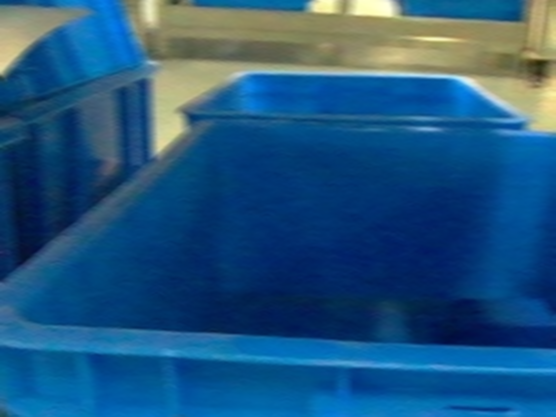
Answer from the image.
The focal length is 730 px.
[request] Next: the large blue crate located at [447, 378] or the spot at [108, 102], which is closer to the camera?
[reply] The large blue crate located at [447, 378].
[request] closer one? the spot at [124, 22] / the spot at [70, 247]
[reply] The spot at [70, 247].
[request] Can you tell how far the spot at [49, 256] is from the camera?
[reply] 29.6 cm.
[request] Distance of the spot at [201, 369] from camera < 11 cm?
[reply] Nope.
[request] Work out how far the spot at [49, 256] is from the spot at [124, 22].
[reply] 74.9 cm.
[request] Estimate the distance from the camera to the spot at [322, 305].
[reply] 64.1 cm.
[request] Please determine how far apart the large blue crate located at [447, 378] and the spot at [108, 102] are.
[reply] 74.5 cm.
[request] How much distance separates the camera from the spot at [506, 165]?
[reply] 60.8 cm.
